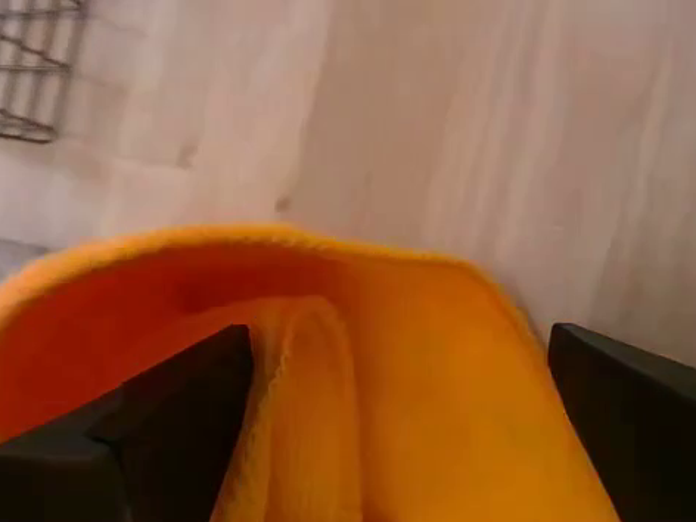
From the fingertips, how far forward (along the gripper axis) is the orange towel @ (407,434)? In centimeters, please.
0.9 cm
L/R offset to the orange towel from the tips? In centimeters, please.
Right: 0.4 cm
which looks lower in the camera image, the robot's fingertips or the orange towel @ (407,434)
The orange towel @ (407,434)
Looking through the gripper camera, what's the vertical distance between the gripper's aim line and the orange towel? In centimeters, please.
Down: 3.0 cm
